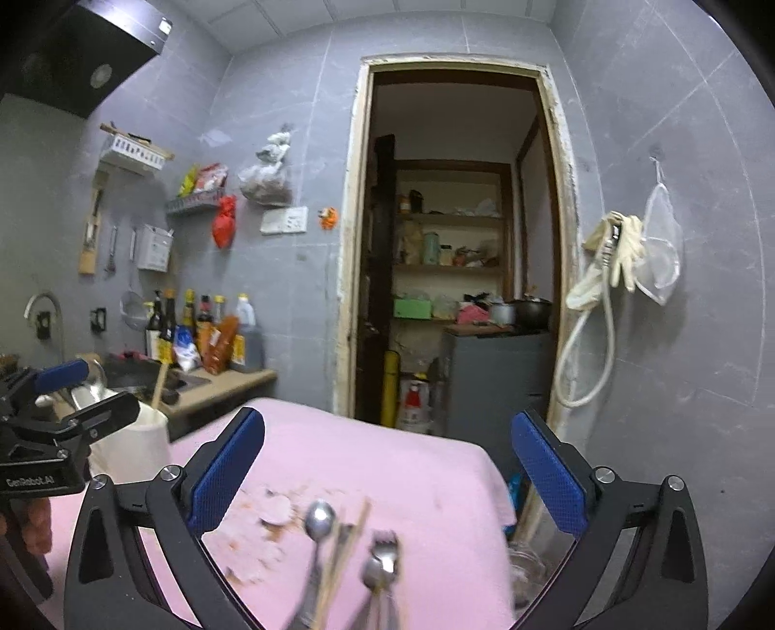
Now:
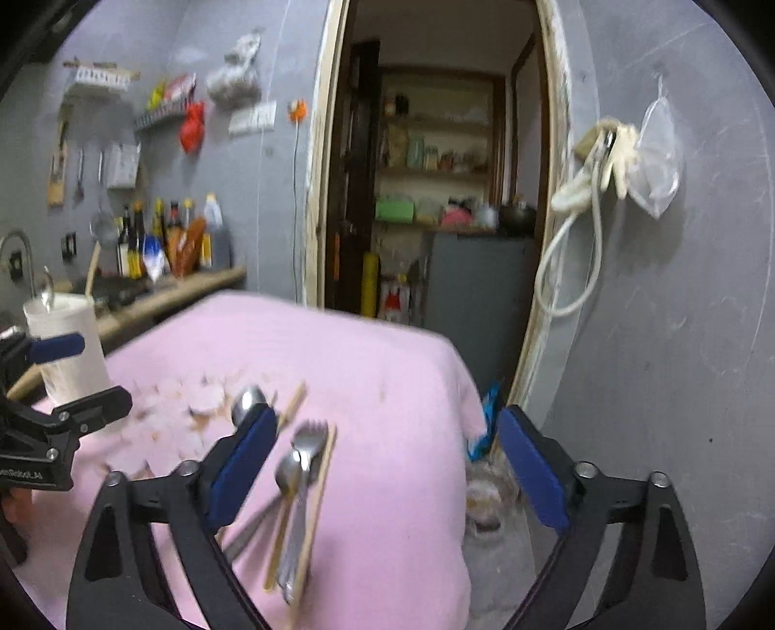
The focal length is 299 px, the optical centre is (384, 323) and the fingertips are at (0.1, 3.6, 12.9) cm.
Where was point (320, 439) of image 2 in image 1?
[395, 546]
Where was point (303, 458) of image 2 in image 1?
[385, 563]
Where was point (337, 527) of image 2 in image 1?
[421, 613]
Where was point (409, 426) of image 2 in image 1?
[464, 529]
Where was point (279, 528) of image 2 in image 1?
[377, 618]
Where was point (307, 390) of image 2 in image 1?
[371, 503]
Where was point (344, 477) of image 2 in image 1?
[419, 573]
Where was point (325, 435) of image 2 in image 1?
[397, 541]
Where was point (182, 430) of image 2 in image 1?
[259, 540]
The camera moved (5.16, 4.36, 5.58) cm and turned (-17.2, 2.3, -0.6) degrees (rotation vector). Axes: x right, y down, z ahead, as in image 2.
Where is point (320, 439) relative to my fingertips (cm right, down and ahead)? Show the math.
In image 1: (395, 546)
Lens distortion: too large to triangulate
Estimated depth: about 22.5 cm
Right of the camera: about -5.2 cm
Down from the camera: about 9.4 cm
Offset = (right, down, depth) - fingertips = (-5.2, 9.4, 22.5) - (0.1, 3.6, 12.9) = (-5.3, 5.8, 9.6) cm
Between the fingers? no
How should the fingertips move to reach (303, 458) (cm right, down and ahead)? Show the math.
In image 1: (385, 563)
Lens distortion: too large to triangulate
Estimated depth: about 20.7 cm
Right of the camera: about -6.2 cm
Down from the camera: about 10.4 cm
Offset = (right, down, depth) - fingertips = (-6.2, 10.4, 20.7) - (0.1, 3.6, 12.9) = (-6.3, 6.8, 7.8) cm
Between the fingers? no
